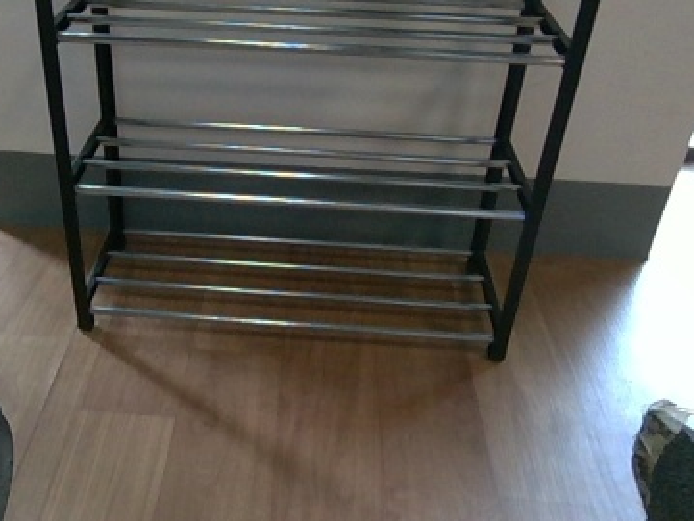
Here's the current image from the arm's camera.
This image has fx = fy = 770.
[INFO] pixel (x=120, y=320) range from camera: 91.8 centimeters
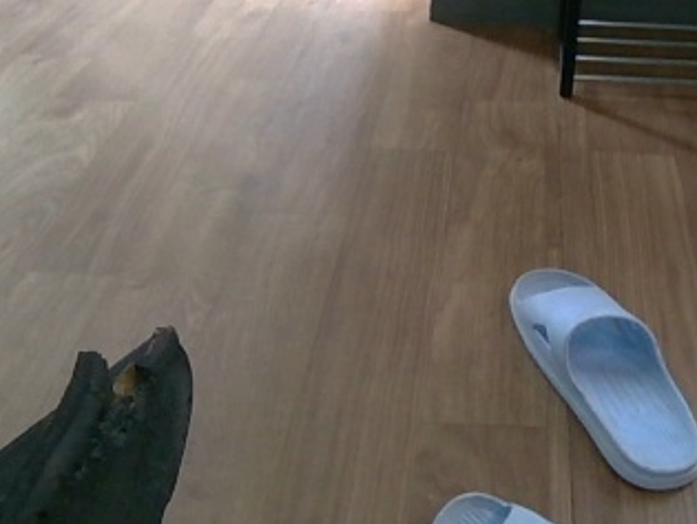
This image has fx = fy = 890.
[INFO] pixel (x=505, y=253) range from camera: 89.2 centimeters
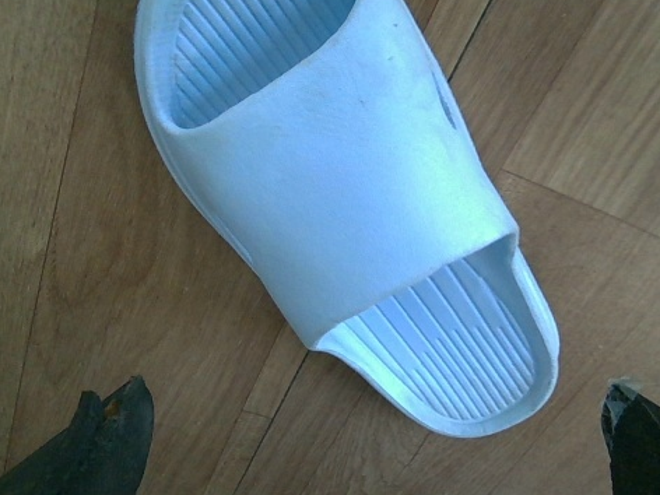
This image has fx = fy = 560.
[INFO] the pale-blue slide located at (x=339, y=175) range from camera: 16.7 centimeters
